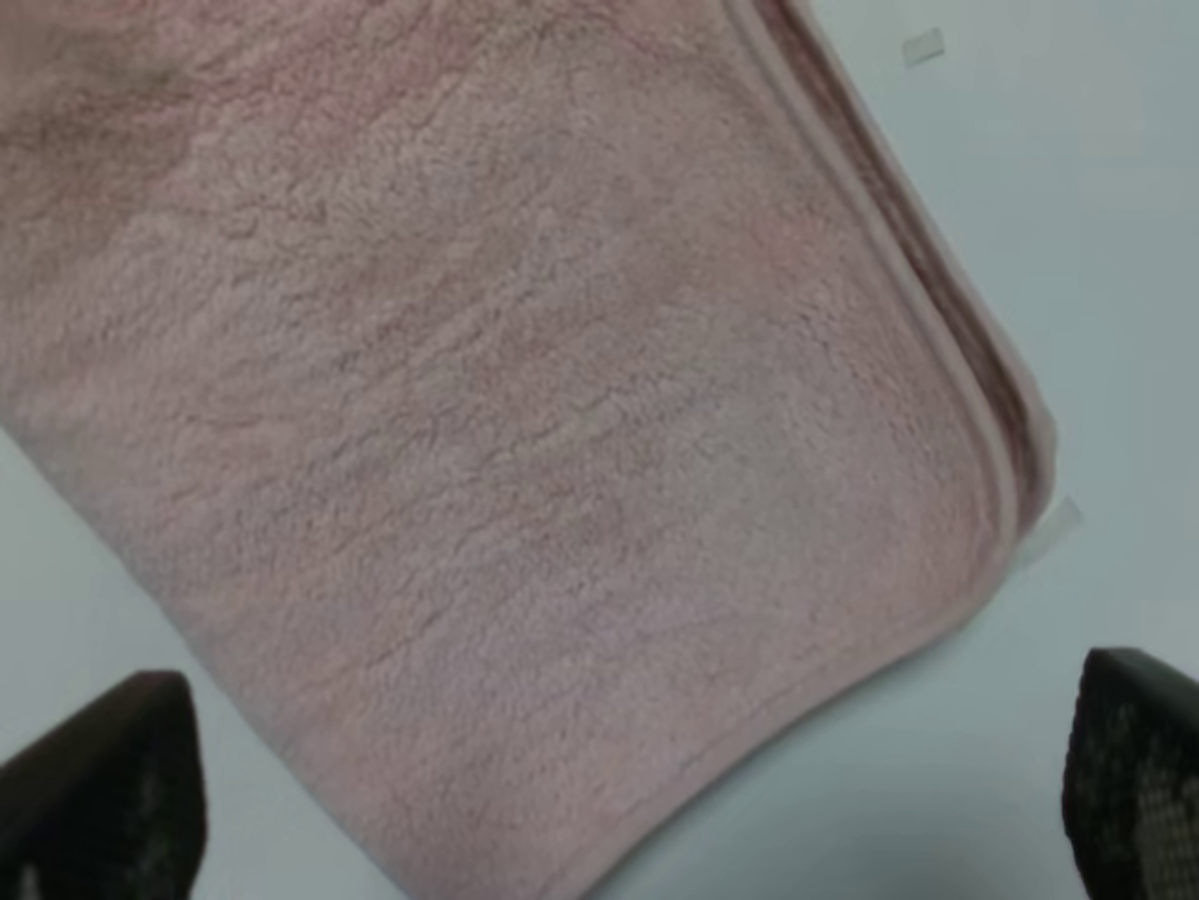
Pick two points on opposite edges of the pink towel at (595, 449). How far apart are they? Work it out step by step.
Physical size ~ 21.1 cm
Edge pixels: (27, 449), (1050, 449)
Size in pixels = 1050 - 27 = 1023 px
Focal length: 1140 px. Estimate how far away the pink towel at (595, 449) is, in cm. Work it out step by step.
Depth = focal length * physical size / size in pixels = 1140 * 21.1 / 1023 = 23.5 cm
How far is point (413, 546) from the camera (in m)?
0.247
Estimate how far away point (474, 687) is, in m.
0.252
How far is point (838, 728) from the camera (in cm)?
27.8
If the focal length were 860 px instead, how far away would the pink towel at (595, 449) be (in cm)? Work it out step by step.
Depth = focal length * physical size / size in pixels = 860 * 21.1 / 1023 = 17.7 cm
